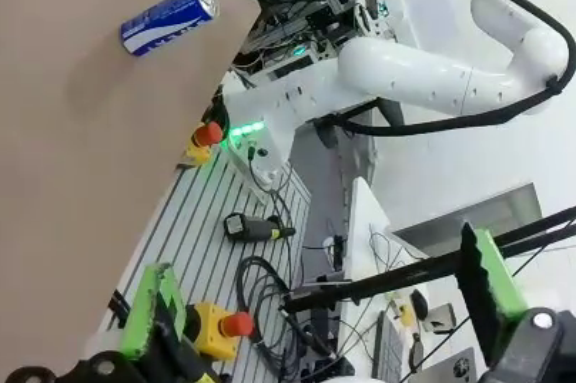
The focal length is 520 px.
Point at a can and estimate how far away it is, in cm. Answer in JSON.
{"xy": [166, 20], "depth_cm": 64.2}
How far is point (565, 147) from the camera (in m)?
3.455
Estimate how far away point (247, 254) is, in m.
1.012
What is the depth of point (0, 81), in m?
0.456
